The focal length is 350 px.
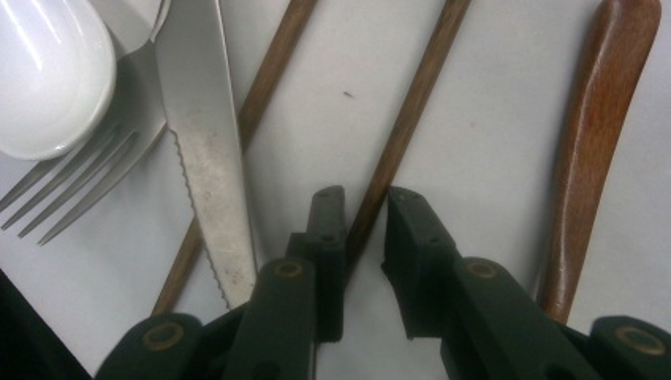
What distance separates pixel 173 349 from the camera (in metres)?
0.052

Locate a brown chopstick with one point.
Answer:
[412,108]

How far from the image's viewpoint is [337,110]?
0.108 metres

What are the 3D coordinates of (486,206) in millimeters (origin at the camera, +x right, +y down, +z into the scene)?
(48, 5, 108)

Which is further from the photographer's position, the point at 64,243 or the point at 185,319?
the point at 64,243

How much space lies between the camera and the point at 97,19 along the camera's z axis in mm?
95

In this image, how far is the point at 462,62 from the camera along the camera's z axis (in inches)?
4.13

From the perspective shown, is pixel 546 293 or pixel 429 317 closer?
pixel 429 317

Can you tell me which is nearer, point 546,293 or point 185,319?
point 185,319

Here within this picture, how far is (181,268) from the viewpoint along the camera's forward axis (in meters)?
0.114

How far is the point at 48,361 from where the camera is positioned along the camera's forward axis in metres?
0.120

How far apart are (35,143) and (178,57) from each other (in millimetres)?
43

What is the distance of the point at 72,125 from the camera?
0.292 ft

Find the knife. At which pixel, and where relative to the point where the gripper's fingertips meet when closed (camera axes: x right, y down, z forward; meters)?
(208,159), offset (-0.043, -0.015, -0.019)

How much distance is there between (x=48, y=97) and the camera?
0.305ft

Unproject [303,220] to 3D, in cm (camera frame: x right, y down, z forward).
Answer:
(-1.0, 1.0, 11.1)

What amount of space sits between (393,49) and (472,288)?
76mm

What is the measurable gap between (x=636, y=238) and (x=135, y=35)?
0.560 ft

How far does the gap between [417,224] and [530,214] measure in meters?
0.054
